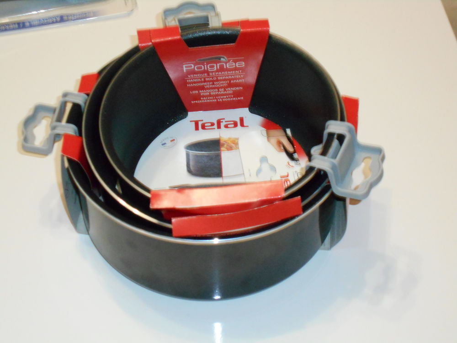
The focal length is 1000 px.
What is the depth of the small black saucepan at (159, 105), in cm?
70.9
